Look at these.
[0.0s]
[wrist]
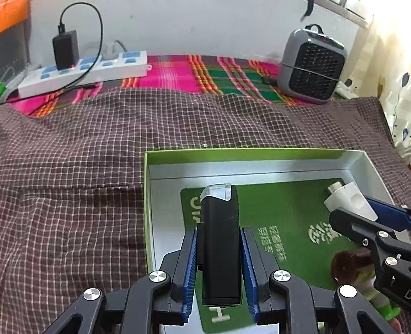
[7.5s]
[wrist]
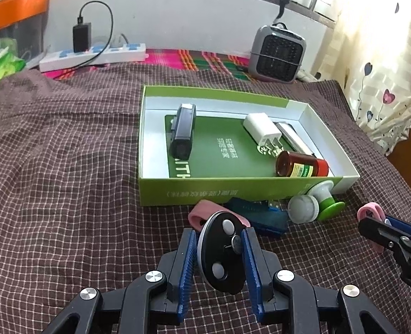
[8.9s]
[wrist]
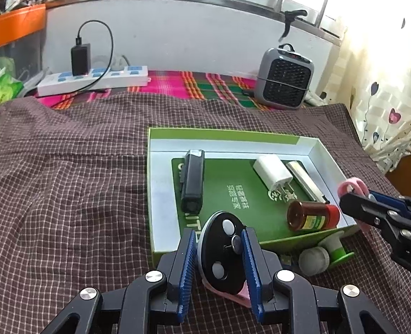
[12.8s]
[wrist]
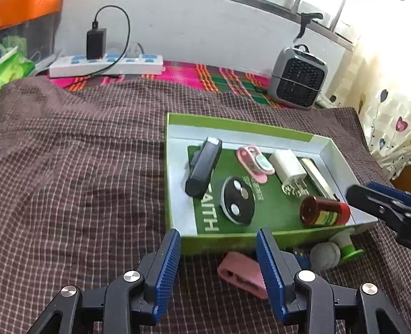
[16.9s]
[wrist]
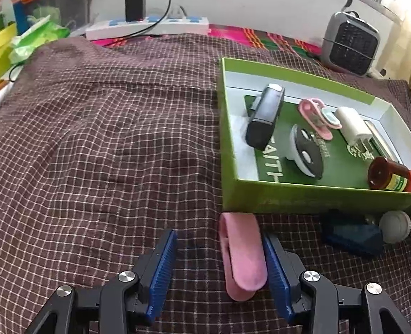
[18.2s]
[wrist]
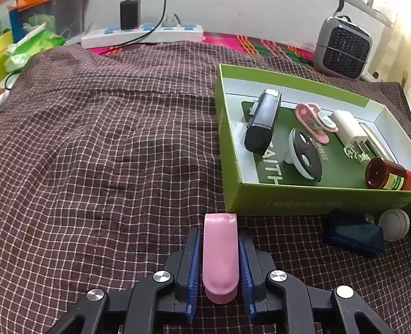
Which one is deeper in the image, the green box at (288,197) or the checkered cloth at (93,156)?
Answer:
The checkered cloth.
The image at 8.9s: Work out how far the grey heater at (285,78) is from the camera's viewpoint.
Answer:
Approx. 16.0 inches.
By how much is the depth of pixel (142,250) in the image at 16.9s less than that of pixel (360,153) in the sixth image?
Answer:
3.0 inches.
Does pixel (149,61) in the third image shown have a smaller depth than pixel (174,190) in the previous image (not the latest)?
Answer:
No.
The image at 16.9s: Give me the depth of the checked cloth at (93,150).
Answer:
Approx. 6.0 inches.
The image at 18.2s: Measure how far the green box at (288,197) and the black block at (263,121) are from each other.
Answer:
Approx. 2.5 inches.
